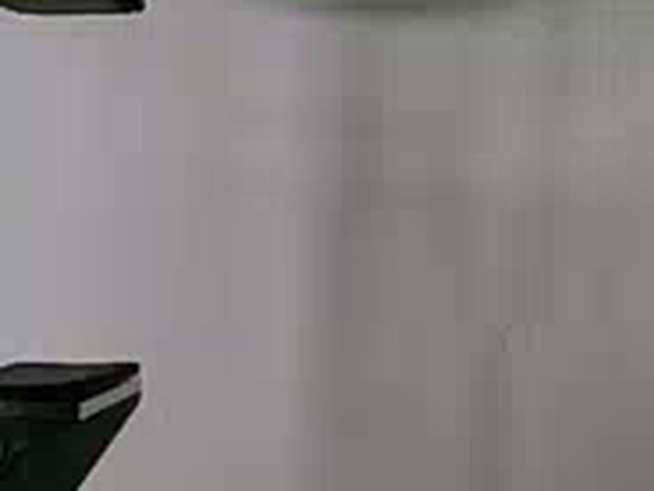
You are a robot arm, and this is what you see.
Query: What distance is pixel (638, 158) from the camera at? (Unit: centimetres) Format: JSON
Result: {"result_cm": 24.7}
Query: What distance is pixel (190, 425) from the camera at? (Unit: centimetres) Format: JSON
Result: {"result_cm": 26.2}
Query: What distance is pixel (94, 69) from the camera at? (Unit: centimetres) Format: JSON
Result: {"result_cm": 26.3}
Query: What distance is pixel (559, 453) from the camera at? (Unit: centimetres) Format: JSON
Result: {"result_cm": 25.2}
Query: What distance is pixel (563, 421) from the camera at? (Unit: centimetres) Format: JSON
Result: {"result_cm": 25.2}
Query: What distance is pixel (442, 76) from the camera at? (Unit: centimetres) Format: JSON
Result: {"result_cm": 25.2}
